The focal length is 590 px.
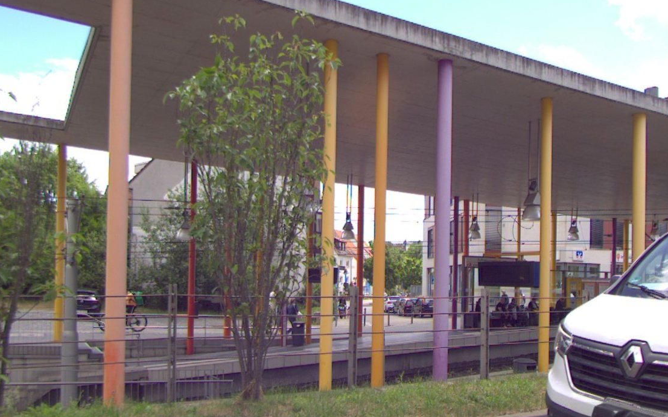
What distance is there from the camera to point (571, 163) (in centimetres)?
2019

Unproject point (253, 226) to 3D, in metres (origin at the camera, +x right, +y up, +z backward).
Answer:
(-0.77, -0.17, -5.71)

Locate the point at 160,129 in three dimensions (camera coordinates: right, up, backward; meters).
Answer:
(-5.14, 2.23, -17.91)

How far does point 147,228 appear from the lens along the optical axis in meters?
38.3

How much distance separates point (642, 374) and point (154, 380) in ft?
55.3

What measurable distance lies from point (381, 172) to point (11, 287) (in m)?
7.59

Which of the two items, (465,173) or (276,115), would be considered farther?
(465,173)

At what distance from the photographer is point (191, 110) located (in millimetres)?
4981

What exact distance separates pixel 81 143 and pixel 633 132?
16.7 m

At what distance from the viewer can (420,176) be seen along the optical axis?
78.3 ft

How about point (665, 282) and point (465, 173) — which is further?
point (465, 173)

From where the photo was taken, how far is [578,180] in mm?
23192

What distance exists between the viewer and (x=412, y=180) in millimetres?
24905

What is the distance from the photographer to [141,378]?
17654mm

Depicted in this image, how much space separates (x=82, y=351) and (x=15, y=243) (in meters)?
15.3

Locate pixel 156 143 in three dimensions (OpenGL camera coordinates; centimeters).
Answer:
(-588, 204, -2002)

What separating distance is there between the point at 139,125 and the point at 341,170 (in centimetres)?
835

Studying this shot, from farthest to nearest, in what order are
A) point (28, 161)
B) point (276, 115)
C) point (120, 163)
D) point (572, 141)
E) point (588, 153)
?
point (588, 153)
point (572, 141)
point (120, 163)
point (276, 115)
point (28, 161)

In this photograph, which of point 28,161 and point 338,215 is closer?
point 28,161

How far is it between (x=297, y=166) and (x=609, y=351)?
2.87 meters

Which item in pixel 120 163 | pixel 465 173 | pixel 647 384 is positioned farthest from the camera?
pixel 465 173

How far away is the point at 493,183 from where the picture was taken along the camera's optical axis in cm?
2470

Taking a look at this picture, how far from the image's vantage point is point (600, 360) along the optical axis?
442cm
